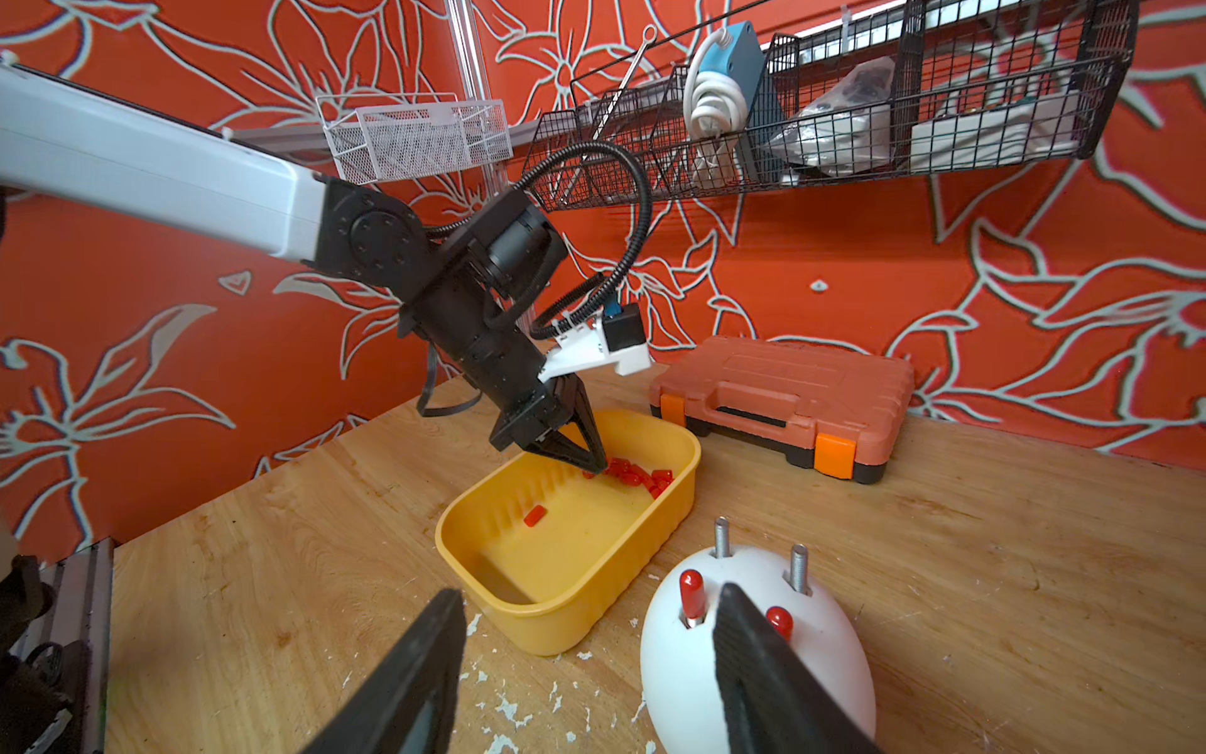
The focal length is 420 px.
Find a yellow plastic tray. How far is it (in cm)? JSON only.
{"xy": [542, 577], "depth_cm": 39.0}
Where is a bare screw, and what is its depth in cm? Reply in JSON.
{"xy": [801, 587], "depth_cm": 21.5}
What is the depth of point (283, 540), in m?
0.500
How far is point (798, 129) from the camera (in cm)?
38.1
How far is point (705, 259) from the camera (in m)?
0.671
